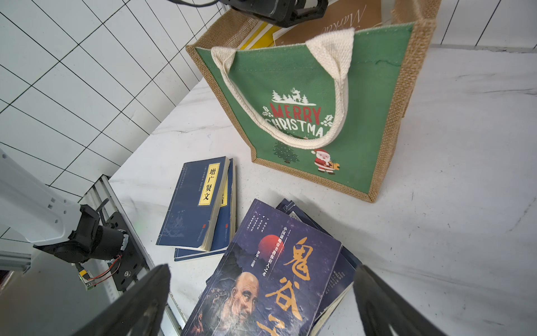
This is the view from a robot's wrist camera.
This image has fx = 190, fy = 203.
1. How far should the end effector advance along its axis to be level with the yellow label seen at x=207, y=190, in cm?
27.3
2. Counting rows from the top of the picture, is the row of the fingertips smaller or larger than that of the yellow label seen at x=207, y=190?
larger
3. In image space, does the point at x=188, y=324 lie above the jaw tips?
nope
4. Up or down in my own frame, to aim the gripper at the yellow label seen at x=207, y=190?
down
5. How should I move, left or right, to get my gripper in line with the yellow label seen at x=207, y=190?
left
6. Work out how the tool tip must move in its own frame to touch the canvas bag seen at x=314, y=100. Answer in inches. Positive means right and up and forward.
[2.3, 2.2, 6.4]
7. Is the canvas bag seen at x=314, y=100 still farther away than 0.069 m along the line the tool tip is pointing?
yep
